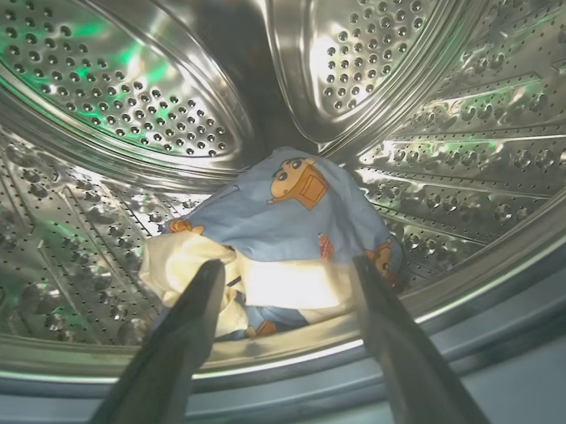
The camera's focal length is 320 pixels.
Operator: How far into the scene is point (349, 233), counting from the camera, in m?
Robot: 0.230
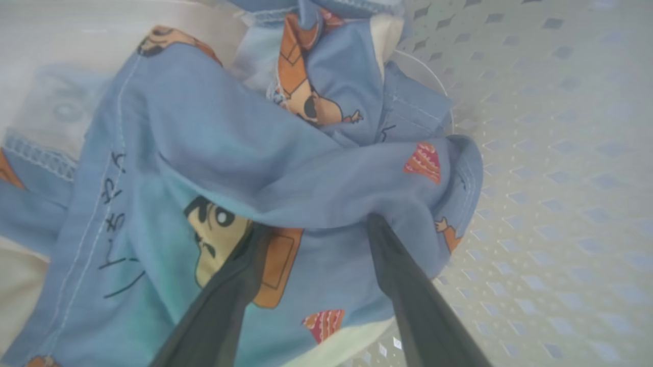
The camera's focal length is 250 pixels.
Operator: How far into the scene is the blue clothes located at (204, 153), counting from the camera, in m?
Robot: 0.080
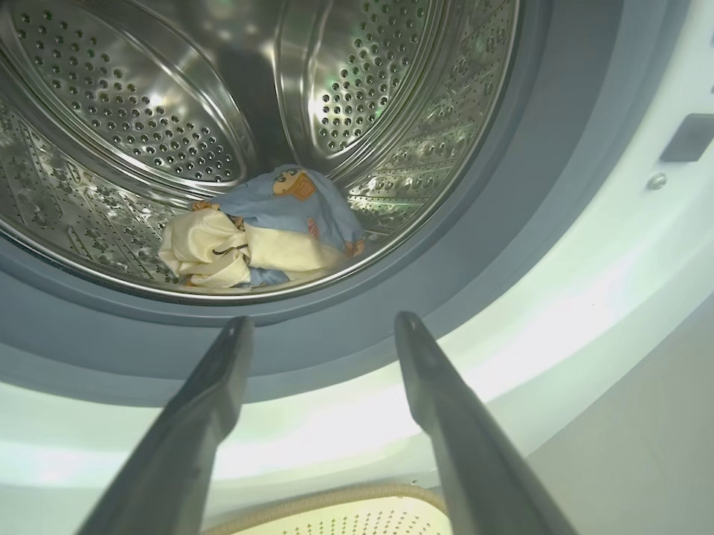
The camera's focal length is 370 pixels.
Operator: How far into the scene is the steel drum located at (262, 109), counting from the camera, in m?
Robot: 0.427
